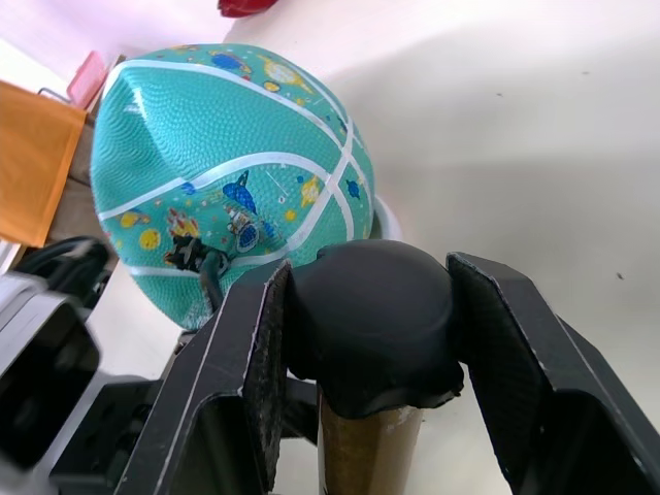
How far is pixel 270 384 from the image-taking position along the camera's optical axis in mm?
71

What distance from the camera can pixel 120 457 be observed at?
0.131 m

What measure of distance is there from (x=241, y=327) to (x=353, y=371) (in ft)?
0.073

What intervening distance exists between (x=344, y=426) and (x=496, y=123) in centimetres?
21.4

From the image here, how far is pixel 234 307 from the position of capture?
7.1cm

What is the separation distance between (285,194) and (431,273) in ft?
0.341

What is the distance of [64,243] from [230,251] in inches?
2.72

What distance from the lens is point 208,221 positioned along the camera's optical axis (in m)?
0.195

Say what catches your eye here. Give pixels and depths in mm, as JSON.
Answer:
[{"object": "small black fitting", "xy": [191, 252], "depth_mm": 211}]

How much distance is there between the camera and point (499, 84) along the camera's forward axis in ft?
0.830

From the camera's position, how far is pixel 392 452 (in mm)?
98

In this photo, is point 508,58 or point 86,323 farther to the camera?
point 508,58

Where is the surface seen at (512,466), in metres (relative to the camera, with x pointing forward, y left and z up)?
(0.068, -0.031, -0.038)

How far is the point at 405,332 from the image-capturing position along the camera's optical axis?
7.5cm

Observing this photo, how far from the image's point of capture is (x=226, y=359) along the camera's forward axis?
61 millimetres

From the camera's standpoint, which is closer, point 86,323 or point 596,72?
point 86,323

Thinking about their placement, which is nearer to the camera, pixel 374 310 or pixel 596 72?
pixel 374 310

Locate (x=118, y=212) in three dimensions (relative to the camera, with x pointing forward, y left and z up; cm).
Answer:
(24.5, 12.9, 1.7)
